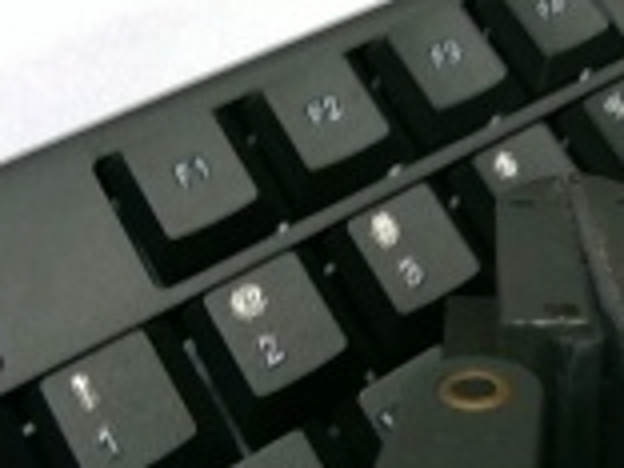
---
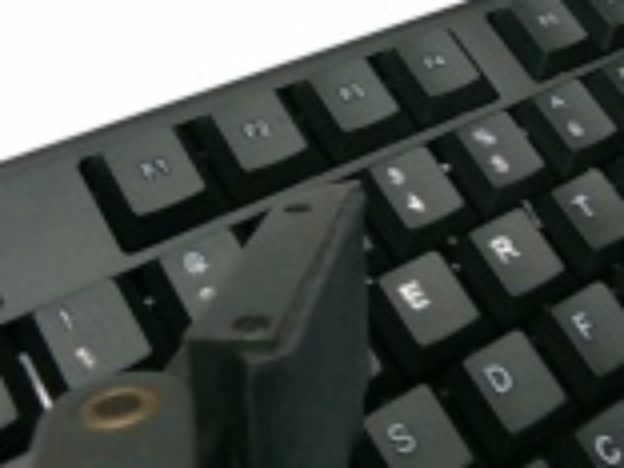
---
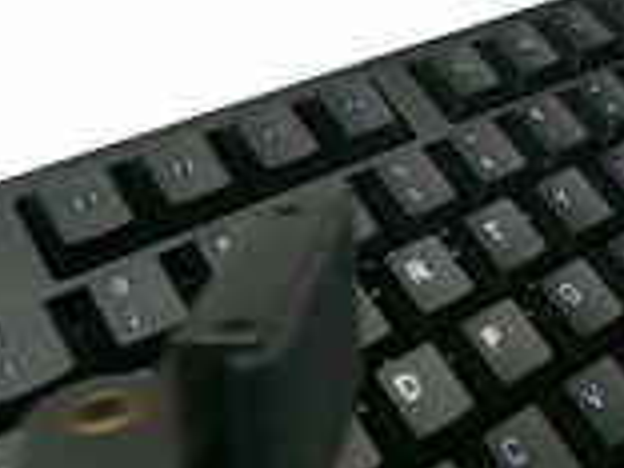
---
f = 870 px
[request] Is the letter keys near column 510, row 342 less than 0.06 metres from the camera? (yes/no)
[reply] No.
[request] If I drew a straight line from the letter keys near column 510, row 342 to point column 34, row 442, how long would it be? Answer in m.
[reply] 0.100
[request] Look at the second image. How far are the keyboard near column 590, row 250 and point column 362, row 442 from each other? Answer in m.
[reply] 0.052
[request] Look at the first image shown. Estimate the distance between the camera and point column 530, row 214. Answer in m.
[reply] 0.088
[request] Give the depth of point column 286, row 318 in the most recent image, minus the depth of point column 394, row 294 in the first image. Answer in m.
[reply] -0.028
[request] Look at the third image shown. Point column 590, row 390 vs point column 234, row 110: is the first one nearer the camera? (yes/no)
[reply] Yes.
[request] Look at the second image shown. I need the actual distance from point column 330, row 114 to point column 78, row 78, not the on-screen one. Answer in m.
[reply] 0.056
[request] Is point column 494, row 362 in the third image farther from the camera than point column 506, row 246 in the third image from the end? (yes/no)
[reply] Yes.
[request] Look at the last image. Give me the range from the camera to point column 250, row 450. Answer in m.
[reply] 0.072
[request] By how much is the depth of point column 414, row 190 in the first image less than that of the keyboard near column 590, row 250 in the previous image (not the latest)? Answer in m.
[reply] 0.038
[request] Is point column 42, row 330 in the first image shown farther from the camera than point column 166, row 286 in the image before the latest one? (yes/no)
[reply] No.
